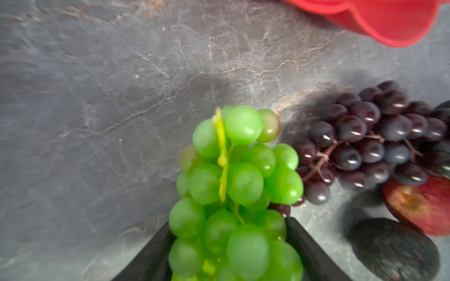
Operator: What's the range from the camera to the red flower-shaped fruit bowl at pixel 396,21, in centimetres?
Robot: about 11.5 cm
Operator: Looking down from my wrist, is the red flower-shaped fruit bowl at pixel 396,21 off to my left? Answer yes or no.
Robot: no
Operator: gripper pushed 3 cm where it points... still short of the avocado at pixel 392,249? Answer yes or no.
Robot: no
Operator: The gripper needs to line up with the avocado at pixel 392,249; what side-to-side move does that take, in centimetres?
Robot: right: 13.9 cm
